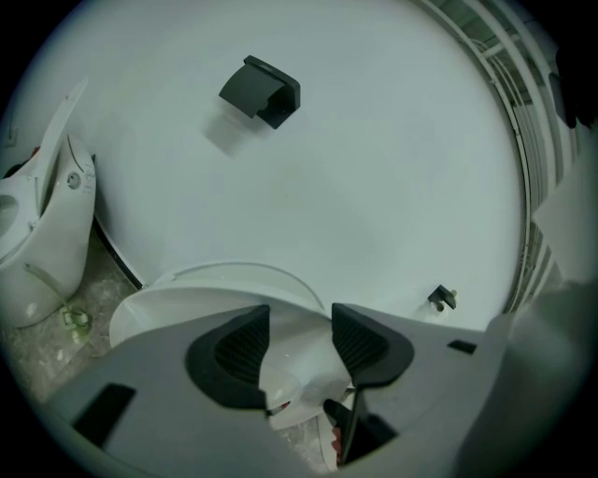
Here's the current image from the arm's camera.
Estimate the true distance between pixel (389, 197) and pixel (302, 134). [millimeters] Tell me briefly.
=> Looks like 319mm.
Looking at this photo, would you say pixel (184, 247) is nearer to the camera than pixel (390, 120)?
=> No
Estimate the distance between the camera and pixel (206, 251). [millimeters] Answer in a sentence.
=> That's 430mm.
